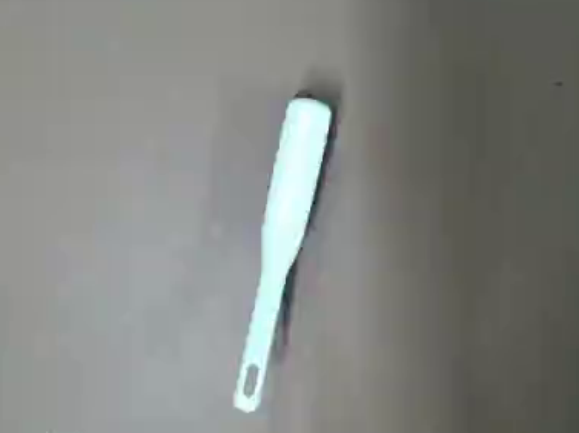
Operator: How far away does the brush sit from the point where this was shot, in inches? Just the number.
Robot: 21.0
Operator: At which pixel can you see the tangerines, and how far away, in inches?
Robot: tangerines not visible
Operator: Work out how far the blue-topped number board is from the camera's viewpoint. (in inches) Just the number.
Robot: blue-topped number board not found
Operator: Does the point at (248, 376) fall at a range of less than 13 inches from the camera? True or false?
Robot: false
